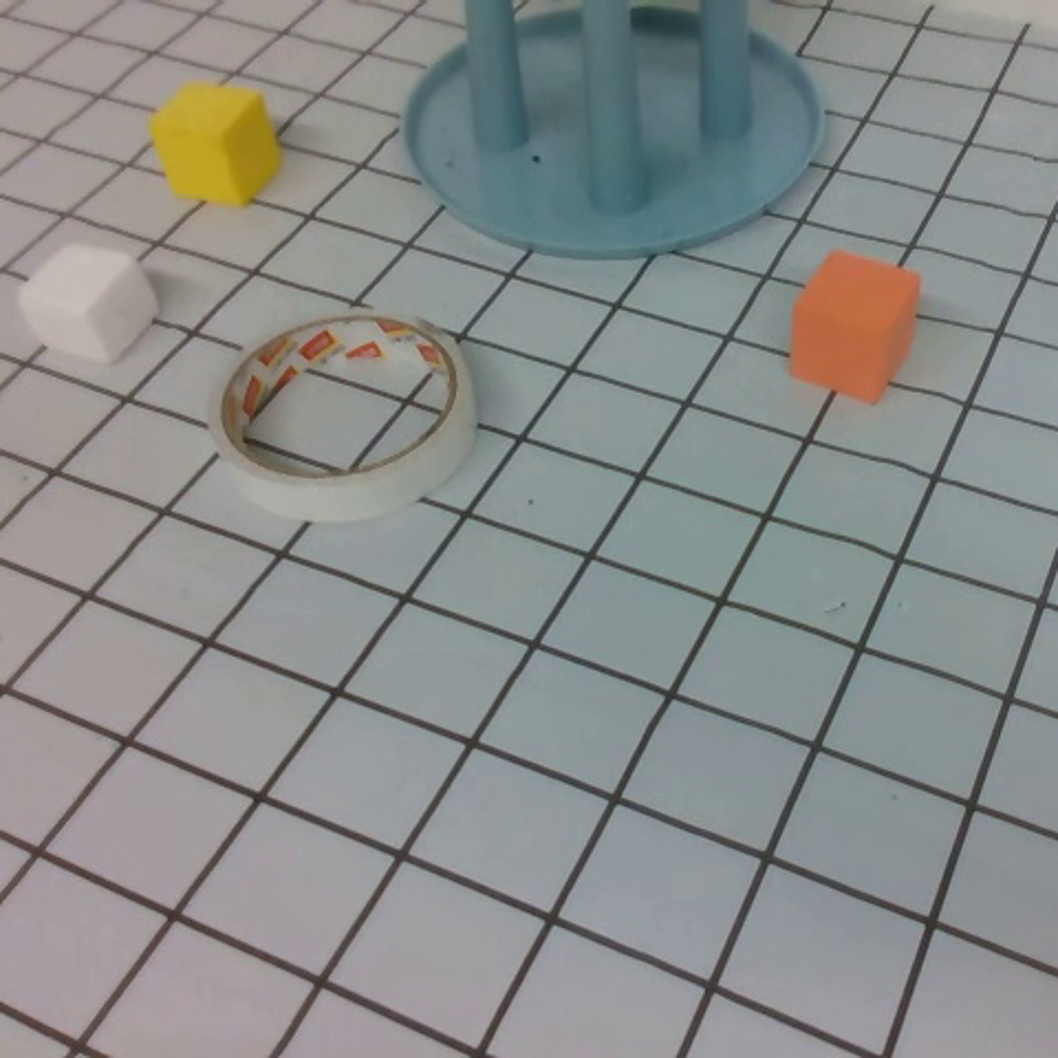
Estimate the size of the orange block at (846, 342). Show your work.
True size ≈ 4.9 cm
Endpoints: (831, 389), (874, 262)
Size in pixels = √((874 − 831)² + (389 − 262)²) = 134 px
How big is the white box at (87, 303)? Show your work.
True size ≈ 4.6 cm
Endpoints: (49, 345), (131, 256)
Size in pixels = √((131 − 49)² + (345 − 256)²) = 121 px
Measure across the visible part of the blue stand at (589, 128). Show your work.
True size ≈ 18.7 cm
Endpoints: (404, 128), (823, 128)
Size in pixels = 823 − 404 = 419 px
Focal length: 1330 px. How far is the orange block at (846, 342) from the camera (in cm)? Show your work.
Depth = focal length × true size ÷ size in pixels = 1330 × 4.9 ÷ 134 = 48.6 cm
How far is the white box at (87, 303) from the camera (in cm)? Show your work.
Depth = focal length × true size ÷ size in pixels = 1330 × 4.6 ÷ 121 = 50.6 cm
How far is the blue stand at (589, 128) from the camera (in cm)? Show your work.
Depth = focal length × true size ÷ size in pixels = 1330 × 18.7 ÷ 419 = 59.4 cm
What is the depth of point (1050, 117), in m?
0.607
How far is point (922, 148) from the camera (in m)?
0.595
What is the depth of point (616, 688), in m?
0.414
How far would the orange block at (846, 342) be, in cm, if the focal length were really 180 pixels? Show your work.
Depth = focal length × true size ÷ size in pixels = 180 × 4.9 ÷ 134 = 6.6 cm
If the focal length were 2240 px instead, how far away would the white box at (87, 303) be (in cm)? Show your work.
Depth = focal length × true size ÷ size in pixels = 2240 × 4.6 ÷ 121 = 85.2 cm
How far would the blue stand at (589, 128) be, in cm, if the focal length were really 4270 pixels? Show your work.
Depth = focal length × true size ÷ size in pixels = 4270 × 18.7 ÷ 419 = 190.6 cm
